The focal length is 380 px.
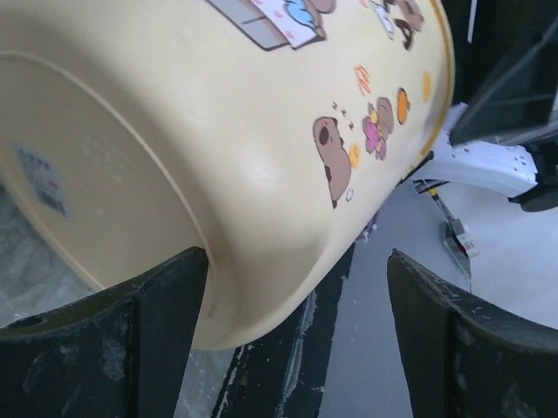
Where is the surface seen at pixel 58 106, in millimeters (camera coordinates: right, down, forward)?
(-78, -36, 140)

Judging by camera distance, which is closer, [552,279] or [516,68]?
[516,68]

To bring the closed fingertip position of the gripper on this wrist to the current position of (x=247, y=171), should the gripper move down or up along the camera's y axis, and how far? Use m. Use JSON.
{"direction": "up", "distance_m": 0.031}

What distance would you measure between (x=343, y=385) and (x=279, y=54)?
1.277 feet

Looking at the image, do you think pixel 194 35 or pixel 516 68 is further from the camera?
pixel 516 68

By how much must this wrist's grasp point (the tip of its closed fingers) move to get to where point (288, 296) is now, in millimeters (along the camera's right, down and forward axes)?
(-3, 18, 7)

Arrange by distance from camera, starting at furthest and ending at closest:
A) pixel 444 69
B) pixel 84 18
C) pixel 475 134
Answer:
pixel 475 134 → pixel 444 69 → pixel 84 18

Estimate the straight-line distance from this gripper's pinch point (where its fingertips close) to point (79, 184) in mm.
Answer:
96

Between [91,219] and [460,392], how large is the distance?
0.537 ft

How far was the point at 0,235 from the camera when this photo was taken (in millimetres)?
249

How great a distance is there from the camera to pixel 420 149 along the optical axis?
0.209m

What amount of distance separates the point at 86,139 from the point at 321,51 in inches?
3.65

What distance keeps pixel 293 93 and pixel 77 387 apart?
4.18 inches

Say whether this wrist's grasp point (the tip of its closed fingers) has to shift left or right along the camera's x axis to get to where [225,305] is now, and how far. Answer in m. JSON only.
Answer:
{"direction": "left", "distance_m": 0.028}

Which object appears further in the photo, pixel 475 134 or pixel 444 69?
pixel 475 134

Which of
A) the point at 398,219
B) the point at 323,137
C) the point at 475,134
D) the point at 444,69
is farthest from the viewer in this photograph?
the point at 398,219

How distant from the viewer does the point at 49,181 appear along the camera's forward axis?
178mm

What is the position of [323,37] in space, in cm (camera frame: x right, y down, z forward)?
(1.7, -6.6, 14.3)

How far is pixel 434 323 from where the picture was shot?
88mm

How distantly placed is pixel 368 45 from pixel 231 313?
0.415 ft

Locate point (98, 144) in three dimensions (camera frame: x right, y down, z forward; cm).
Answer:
(-6.4, -2.3, 14.0)

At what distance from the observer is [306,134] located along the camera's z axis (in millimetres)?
138

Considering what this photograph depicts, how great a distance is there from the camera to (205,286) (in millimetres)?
149

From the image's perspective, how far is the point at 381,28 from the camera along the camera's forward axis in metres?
0.163

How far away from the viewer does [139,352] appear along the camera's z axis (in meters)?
0.094

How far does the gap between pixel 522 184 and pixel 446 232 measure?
0.383 metres

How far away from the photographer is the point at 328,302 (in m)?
0.447
